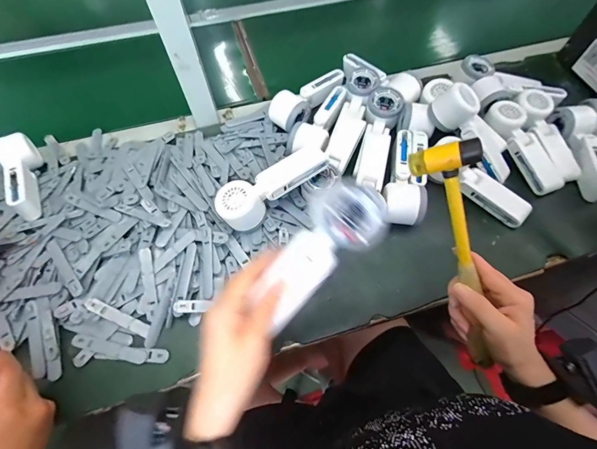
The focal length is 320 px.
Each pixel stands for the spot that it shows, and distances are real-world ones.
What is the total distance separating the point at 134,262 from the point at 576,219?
2.114ft

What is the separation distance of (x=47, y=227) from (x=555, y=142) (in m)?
0.79

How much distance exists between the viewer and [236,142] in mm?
532

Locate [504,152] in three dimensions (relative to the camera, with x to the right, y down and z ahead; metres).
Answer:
(0.340, -0.119, 0.522)

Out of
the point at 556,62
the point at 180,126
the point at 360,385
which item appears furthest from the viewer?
the point at 556,62

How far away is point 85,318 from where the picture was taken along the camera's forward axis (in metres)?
0.40

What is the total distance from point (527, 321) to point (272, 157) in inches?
15.32

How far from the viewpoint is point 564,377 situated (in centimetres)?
32.3

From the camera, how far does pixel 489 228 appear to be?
48.3 cm

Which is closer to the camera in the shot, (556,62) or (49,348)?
(49,348)

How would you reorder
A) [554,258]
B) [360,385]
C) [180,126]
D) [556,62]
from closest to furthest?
[554,258]
[360,385]
[180,126]
[556,62]

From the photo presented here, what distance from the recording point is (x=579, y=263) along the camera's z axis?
611 mm

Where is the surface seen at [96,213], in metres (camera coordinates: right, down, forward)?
(-0.289, -0.016, 0.452)

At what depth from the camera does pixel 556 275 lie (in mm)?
636

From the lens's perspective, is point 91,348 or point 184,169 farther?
point 184,169

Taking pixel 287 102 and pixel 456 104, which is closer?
pixel 456 104

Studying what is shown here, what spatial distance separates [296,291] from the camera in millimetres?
288

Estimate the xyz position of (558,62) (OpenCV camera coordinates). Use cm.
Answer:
(53.1, -33.0, 64.8)

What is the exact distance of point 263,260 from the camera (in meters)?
0.28

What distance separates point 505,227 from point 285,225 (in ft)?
1.08

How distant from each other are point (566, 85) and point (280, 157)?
0.62 m

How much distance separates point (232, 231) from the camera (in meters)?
0.45

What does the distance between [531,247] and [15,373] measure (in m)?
0.65
